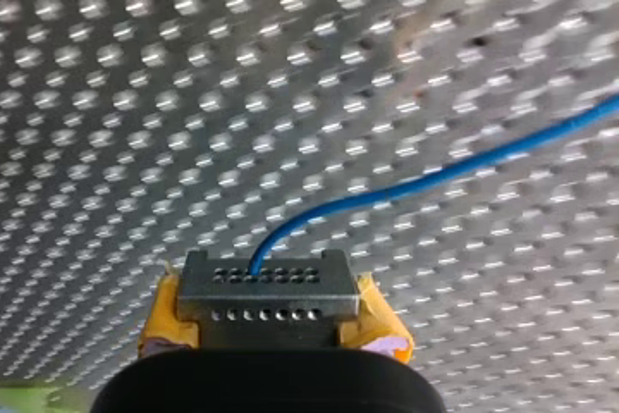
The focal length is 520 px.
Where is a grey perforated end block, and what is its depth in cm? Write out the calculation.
Position in the image: (260, 284)
Endpoints: (177, 299), (358, 299)
Size in the image = 358 − 177 = 181 px
Actual size ≈ 4.5 cm
Distance = focal length × actual size / size in the image = 520 × 4.5 / 181 = 12.9 cm
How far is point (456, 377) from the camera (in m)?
0.30
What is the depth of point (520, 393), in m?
0.30
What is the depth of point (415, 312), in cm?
27.2
